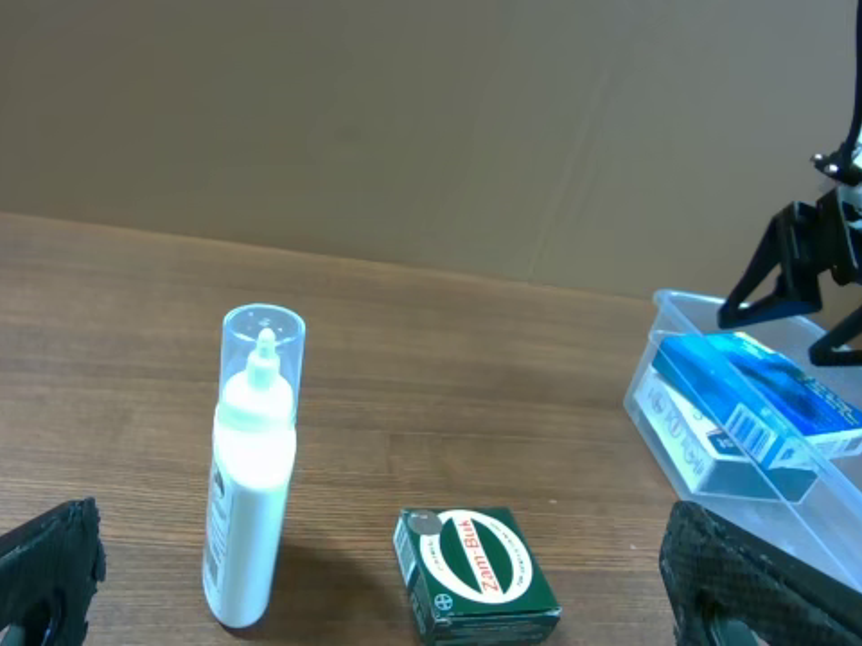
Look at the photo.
[request] Suppose a hand presses on the camera-view left side of the bottle at pixel <263, 343> and shoves it sideways; will the bottle at pixel <263, 343> go away from the gripper or toward the gripper?
[reply] Toward the gripper
[request] If you ran np.fliplr on the photo, which side would the bottle at pixel <263, 343> appear on, right or left?
[reply] Right
